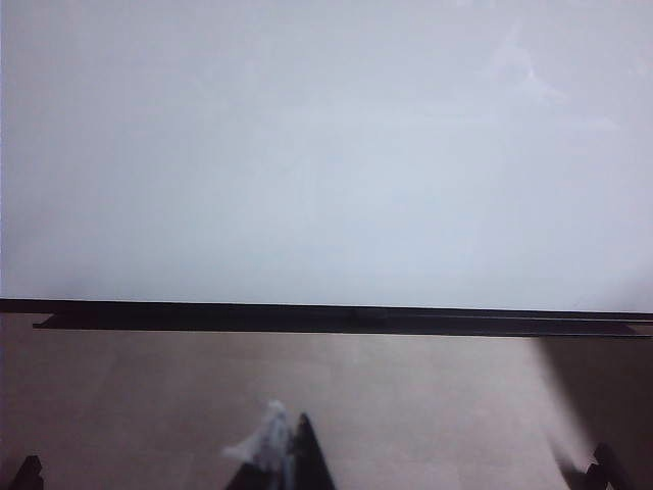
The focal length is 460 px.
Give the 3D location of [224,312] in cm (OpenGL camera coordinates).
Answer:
(-10.6, -6.4, -44.8)

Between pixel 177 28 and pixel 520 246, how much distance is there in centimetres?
35.9

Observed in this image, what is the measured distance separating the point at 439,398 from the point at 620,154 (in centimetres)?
108.1

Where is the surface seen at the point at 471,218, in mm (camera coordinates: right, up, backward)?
(129, 26, -439)

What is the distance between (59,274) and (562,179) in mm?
484

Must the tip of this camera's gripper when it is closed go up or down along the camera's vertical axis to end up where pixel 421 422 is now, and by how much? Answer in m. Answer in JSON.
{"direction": "down", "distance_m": 0.446}

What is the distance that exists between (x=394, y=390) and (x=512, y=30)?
118.6 centimetres

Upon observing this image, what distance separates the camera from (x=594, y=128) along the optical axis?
0.401 m

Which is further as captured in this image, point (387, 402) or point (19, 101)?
point (387, 402)

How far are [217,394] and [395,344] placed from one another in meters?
0.591

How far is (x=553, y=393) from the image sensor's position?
1396mm

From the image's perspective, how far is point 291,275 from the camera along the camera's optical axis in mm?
460

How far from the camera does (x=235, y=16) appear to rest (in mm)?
343

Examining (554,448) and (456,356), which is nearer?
(554,448)

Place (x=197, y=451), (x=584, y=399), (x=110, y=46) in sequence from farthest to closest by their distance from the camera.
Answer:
(x=584, y=399) → (x=197, y=451) → (x=110, y=46)

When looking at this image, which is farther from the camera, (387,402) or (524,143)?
(387,402)

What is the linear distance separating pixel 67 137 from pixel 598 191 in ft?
1.548

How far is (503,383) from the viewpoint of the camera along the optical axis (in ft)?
4.670

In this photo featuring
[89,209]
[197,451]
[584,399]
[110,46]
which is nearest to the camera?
[110,46]

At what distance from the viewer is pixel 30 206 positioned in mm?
418

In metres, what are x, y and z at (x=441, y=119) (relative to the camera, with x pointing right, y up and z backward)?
(0.089, 0.106, -0.389)

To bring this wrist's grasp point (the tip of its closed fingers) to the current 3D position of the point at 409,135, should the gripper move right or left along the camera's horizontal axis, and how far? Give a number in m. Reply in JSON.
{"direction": "right", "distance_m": 0.073}

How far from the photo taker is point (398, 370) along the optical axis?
4.774 feet

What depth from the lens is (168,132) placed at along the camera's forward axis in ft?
1.267

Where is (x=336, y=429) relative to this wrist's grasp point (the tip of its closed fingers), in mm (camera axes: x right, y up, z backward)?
(12, -452, -1149)

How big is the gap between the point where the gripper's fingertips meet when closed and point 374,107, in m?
0.326

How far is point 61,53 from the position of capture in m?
0.357
